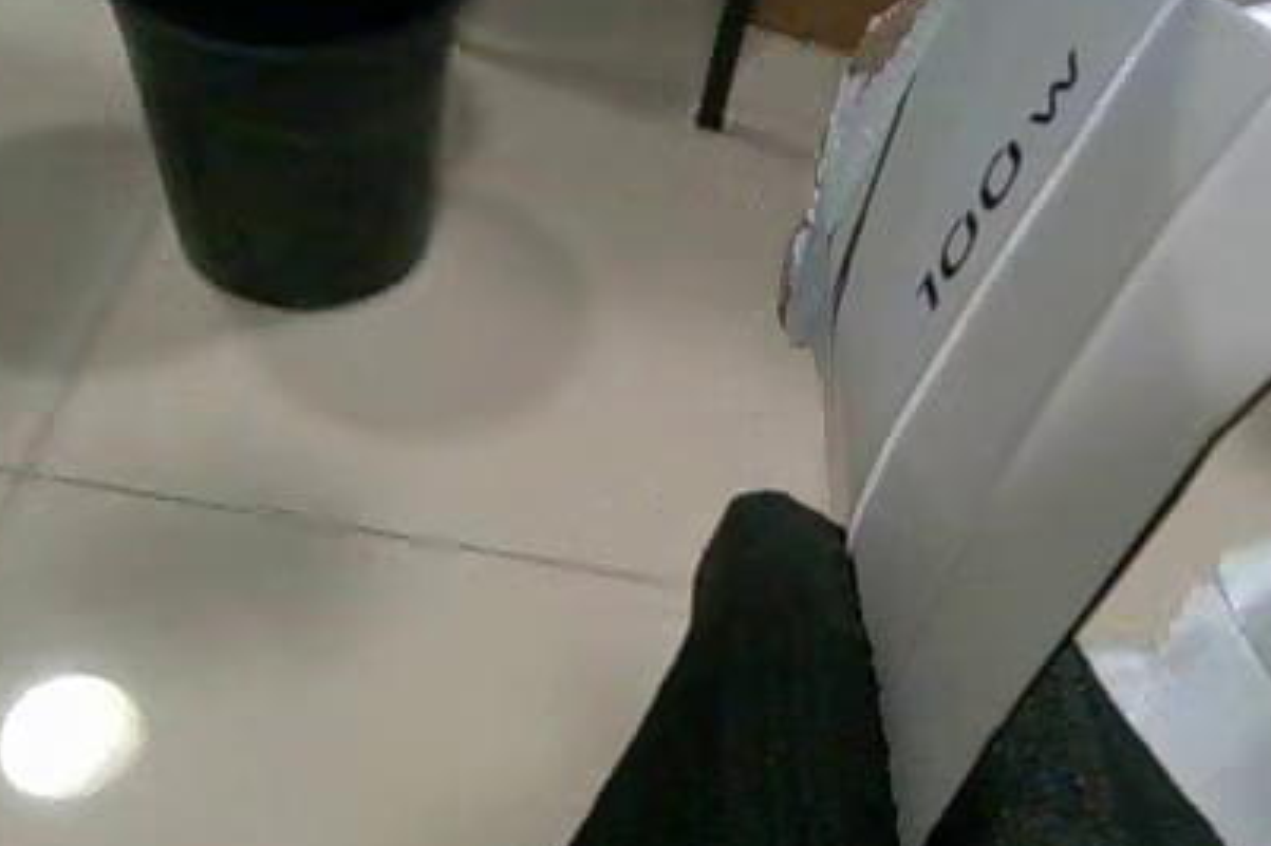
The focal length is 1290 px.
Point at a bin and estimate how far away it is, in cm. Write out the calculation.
Pixel: (293, 55)
Endpoints: (142, 116), (457, 8)
Span in the image = sqrt((457 - 142)^2 + (116 - 8)^2) = 333 px
Real span: about 22.6 cm
Depth = focal length * real span / span in the image = 1290 * 22.6 / 333 = 87.5 cm
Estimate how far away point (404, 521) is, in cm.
89.6
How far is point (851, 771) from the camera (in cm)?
6.2
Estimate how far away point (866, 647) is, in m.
0.073
